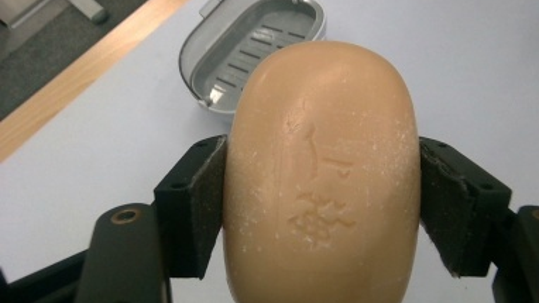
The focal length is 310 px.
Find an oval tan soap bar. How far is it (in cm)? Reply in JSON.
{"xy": [322, 175], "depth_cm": 8.2}
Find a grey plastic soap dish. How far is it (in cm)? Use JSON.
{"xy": [250, 26], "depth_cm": 27.1}
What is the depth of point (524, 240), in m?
0.065
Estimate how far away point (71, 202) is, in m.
0.266
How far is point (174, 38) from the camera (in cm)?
31.5
